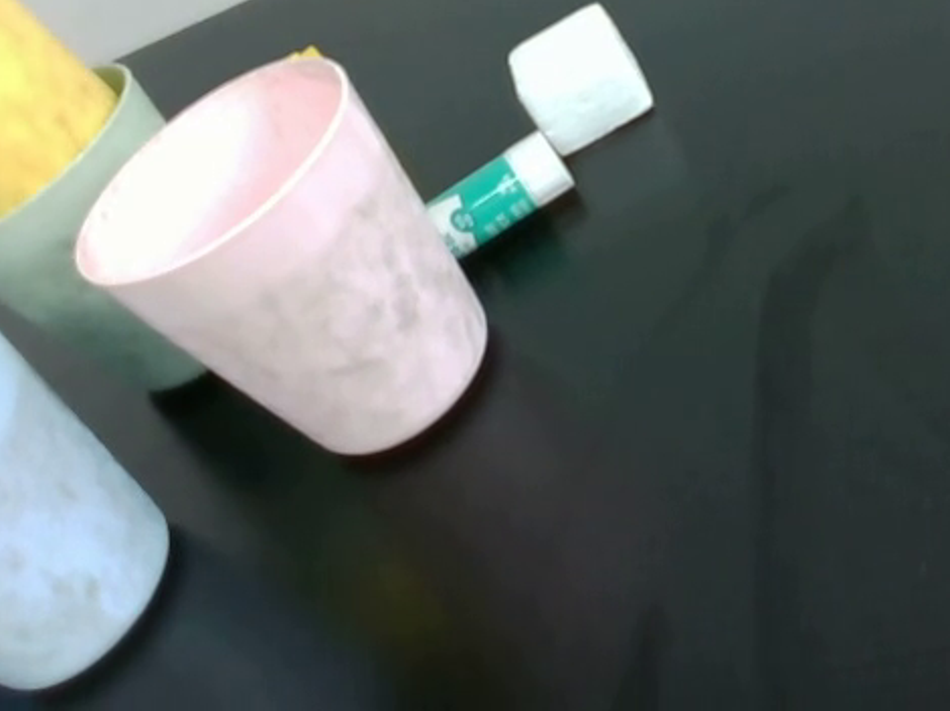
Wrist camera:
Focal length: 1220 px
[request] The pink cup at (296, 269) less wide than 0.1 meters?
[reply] yes
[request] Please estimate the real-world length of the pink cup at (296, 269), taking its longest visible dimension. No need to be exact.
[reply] roughly 0.10 meters
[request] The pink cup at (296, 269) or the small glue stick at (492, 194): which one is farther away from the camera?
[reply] the small glue stick
